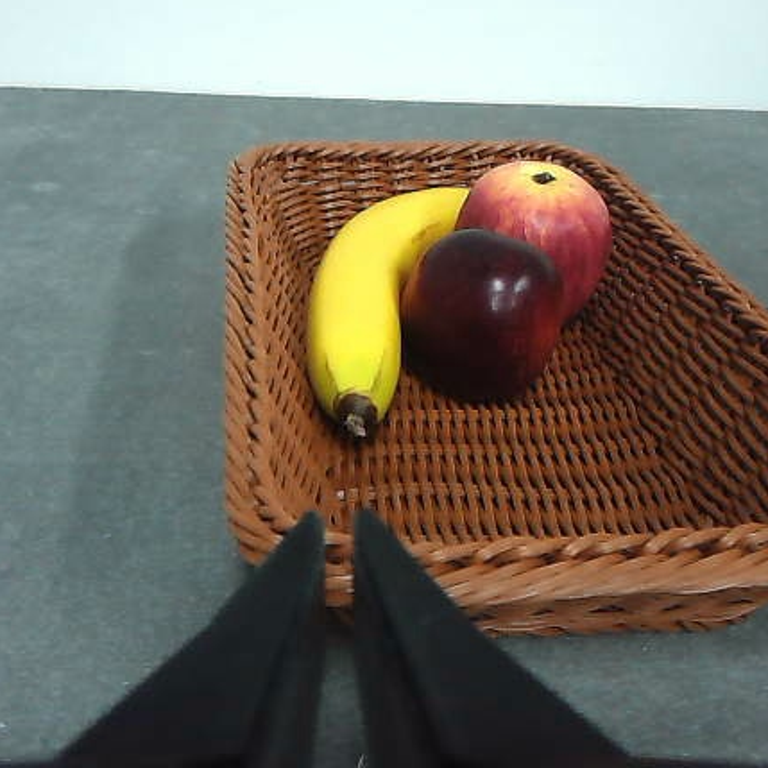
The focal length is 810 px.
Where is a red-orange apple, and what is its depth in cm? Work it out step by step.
Location: (541, 222)
Edge pixels: (487, 172), (602, 274)
Apparent span = √((602 − 487)² + (274 − 172)²) = 154 px
Physical span ≈ 6.9 cm
Distance from the camera = focal length × physical span ÷ apparent span = 810 × 6.9 ÷ 154 = 36.3 cm
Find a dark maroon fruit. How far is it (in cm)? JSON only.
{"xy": [478, 312], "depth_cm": 30.7}
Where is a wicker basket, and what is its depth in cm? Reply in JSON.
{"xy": [541, 555], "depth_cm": 19.9}
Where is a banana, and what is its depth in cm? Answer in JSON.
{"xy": [362, 305], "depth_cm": 32.1}
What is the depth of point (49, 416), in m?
0.335
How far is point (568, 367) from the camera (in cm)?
36.3
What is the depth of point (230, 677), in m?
0.078
